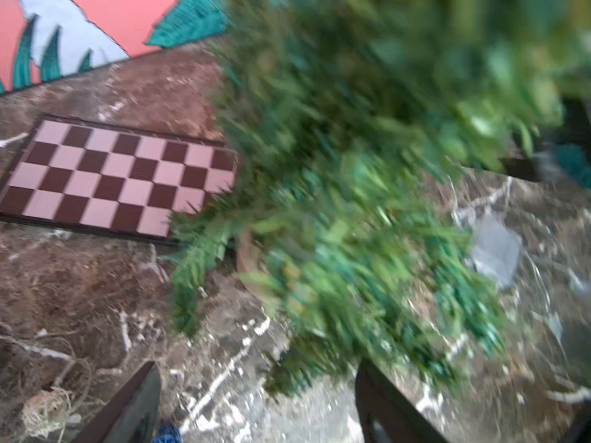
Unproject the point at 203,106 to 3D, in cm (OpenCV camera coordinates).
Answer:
(-14.9, -17.3, 41.5)

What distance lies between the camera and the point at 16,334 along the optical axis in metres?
0.236

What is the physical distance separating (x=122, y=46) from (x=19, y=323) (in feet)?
1.441

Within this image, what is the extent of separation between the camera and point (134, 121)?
375mm

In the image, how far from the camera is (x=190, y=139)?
0.349m

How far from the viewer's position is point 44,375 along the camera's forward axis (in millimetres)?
230

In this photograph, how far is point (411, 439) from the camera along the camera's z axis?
0.067 meters

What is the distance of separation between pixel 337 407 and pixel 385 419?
24.2 cm

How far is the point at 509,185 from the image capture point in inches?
18.84

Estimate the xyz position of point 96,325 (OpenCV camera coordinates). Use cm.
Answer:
(-21.1, 10.3, 25.8)

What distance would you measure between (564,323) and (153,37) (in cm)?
73.5

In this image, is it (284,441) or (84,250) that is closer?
(284,441)

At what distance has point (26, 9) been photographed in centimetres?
32.5

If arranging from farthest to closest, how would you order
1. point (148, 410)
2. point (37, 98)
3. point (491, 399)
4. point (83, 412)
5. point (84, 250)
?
point (37, 98), point (491, 399), point (84, 250), point (83, 412), point (148, 410)

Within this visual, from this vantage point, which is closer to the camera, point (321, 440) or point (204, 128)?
point (321, 440)

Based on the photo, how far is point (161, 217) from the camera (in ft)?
0.966

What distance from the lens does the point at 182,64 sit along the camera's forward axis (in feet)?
1.457

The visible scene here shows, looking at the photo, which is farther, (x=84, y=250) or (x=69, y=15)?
(x=69, y=15)

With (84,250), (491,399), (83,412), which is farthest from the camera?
(491,399)

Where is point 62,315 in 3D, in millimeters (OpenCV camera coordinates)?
(-246, 93, 253)

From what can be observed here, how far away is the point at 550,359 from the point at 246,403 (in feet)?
1.170

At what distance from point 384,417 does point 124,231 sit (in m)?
0.297
